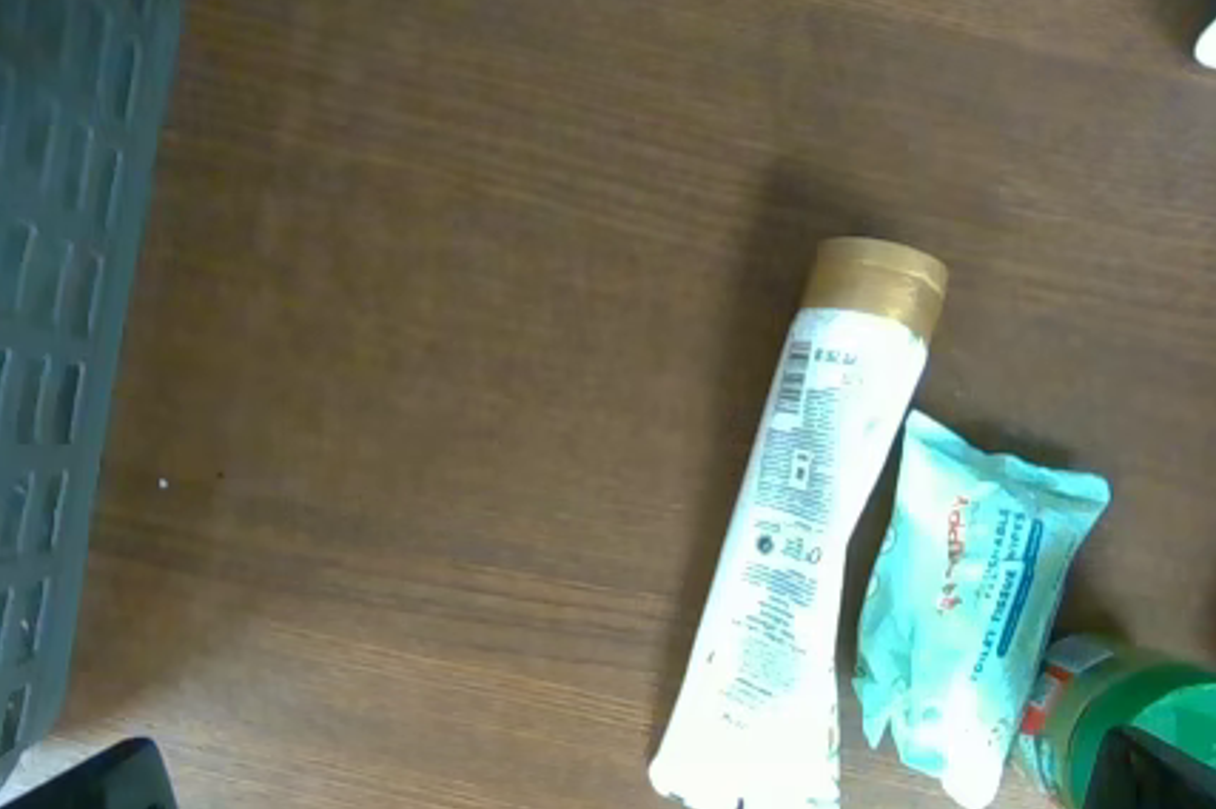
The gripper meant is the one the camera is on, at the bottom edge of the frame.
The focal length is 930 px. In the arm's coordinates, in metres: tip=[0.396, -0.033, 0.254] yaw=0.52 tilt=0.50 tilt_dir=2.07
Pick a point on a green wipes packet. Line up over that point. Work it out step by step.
Green wipes packet: pixel (998, 514)
Where the gripper would land: (626, 573)
Gap right in the picture ≈ 0.129 m
Gap up in the picture ≈ 0.024 m
Picture right, in the arm's axes = (cos(yaw), sin(yaw)) = (cos(0.52), sin(0.52)) = (0.868, 0.497)
Picture up, in the arm's axes = (-sin(yaw), cos(yaw)) = (-0.497, 0.868)
Move = gap right × picture right + gap up × picture up = 0.129 × (0.868, 0.497) + 0.024 × (-0.497, 0.868) = (0.100, 0.085) m
Goal = tip + move = (0.396, -0.033) + (0.100, 0.085) = (0.496, 0.052) m
Length of the move = √(0.100² + 0.085²) = 0.131 m
Lined up to begin with (within 0.02 m)? 0.131 ≥ 0.02, so no
